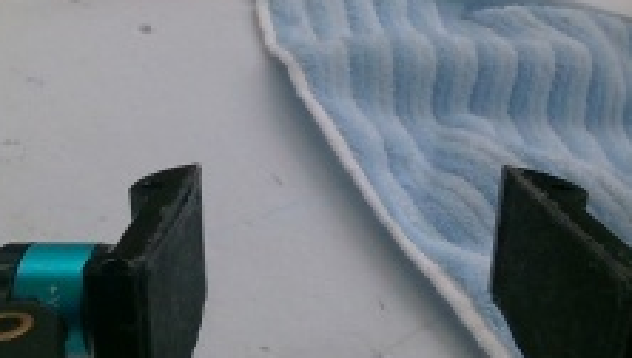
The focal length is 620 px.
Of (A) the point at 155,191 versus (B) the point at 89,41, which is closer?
(A) the point at 155,191

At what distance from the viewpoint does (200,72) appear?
0.821 ft

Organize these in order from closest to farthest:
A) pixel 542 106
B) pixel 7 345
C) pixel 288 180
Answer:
pixel 7 345 → pixel 288 180 → pixel 542 106

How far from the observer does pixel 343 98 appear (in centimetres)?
24.9

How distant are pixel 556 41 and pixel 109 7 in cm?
19.8

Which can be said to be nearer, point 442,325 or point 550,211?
point 550,211

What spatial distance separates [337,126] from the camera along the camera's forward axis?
23.4cm

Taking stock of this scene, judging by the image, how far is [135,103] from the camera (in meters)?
0.226

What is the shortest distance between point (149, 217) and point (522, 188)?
58 millimetres

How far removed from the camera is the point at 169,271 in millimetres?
79

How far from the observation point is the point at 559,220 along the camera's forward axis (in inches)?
3.40

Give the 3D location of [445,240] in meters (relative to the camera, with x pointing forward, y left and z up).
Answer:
(0.206, -0.042, -0.020)

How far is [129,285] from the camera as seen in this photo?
0.069m

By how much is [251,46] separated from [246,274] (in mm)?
127

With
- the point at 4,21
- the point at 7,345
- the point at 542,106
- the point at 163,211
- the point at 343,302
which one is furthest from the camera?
the point at 542,106

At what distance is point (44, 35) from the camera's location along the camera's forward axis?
0.803ft

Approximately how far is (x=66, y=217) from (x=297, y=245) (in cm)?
7.0

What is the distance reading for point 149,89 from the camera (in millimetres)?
234

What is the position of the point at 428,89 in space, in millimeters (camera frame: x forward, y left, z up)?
(258, -46, 37)

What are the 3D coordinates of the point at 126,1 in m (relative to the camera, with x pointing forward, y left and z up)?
(0.279, 0.087, 0.081)

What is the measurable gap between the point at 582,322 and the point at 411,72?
188mm

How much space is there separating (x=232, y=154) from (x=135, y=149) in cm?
3.3
